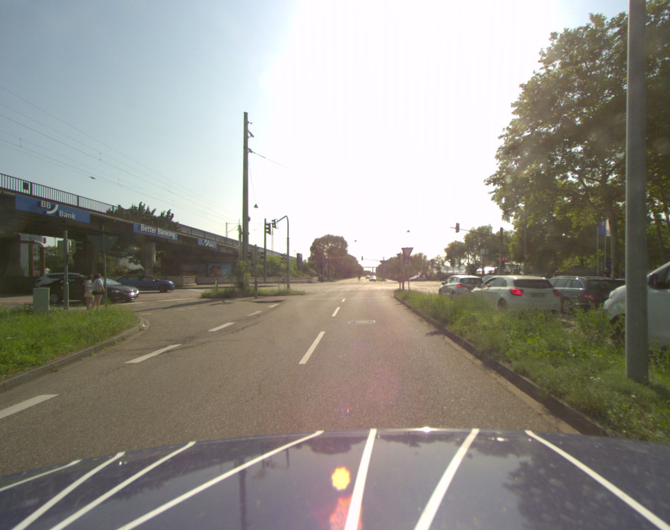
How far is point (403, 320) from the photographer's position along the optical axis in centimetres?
1032

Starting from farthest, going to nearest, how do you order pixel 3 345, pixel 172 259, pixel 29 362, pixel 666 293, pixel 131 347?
pixel 172 259 > pixel 131 347 > pixel 3 345 > pixel 29 362 > pixel 666 293

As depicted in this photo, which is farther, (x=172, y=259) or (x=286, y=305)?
(x=172, y=259)

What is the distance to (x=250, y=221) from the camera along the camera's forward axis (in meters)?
22.8

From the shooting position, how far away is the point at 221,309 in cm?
1548

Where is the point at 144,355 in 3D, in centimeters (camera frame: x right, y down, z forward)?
(-413, 202, 721)

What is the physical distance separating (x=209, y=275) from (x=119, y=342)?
47.6 meters

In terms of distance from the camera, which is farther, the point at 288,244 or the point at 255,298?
the point at 288,244

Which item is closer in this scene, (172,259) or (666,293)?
(666,293)

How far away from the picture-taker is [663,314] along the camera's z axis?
387cm

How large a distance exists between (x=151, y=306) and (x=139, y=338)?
383 inches

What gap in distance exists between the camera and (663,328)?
385cm

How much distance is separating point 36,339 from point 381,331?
7738mm

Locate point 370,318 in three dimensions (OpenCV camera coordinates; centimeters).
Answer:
(141, 203, 1127)

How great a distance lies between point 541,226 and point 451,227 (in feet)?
92.4

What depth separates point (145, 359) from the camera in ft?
22.5

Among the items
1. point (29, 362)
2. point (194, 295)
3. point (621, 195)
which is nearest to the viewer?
point (29, 362)

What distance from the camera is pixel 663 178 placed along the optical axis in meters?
16.1

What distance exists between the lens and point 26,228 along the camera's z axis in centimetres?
2772

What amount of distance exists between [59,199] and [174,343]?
23.2 m

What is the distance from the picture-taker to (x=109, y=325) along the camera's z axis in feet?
29.0

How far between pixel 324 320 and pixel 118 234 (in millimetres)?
28435

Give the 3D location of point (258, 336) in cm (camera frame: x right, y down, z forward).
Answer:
(-207, 202, 876)
